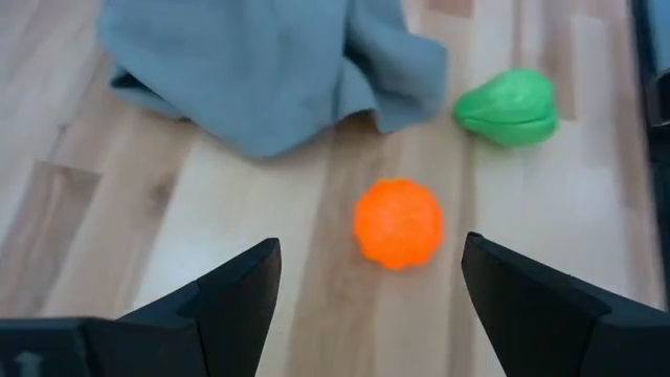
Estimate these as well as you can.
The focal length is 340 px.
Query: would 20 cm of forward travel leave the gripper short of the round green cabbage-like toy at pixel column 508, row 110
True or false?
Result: false
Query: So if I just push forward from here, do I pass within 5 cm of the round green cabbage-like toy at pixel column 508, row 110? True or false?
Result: false
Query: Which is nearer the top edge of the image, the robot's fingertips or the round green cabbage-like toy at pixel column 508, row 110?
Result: The round green cabbage-like toy at pixel column 508, row 110 is closer to the top edge than the robot's fingertips.
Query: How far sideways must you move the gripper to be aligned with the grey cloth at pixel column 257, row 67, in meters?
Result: For the grey cloth at pixel column 257, row 67: 0.058 m to the left.
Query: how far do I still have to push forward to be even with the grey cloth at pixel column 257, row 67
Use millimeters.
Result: Around 114 mm forward.
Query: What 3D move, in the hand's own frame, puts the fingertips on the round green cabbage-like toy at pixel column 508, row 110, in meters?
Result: The hand-frame displacement from the fingertips to the round green cabbage-like toy at pixel column 508, row 110 is 0.093 m to the right, 0.032 m up and 0.113 m forward.
